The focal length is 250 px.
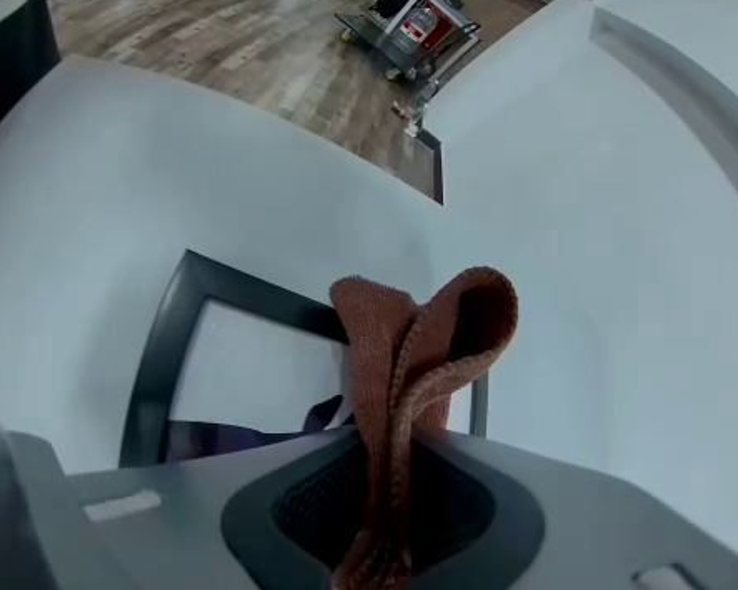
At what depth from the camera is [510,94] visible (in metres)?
1.137

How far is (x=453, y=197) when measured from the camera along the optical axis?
1.311m

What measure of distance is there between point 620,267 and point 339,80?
75.39 inches

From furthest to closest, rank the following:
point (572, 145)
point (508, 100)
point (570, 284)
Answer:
point (508, 100) → point (572, 145) → point (570, 284)

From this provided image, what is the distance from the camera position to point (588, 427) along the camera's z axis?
348 mm

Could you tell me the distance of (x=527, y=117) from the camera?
995 mm

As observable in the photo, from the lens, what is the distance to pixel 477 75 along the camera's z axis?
4.711 ft

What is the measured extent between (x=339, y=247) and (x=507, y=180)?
1.195 m

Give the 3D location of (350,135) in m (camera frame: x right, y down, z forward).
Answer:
(-0.119, -0.906, 1.304)

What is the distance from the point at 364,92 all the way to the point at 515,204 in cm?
139.8

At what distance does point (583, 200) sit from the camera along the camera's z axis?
26.32 inches

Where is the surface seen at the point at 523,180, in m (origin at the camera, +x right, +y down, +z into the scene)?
(0.669, -0.512, 0.927)

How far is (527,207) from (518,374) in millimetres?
931

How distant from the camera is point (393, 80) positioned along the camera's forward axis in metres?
1.856

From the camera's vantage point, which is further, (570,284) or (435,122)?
(435,122)

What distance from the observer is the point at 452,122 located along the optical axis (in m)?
1.532

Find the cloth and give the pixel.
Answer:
[410, 357]

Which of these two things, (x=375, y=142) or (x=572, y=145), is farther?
(x=375, y=142)
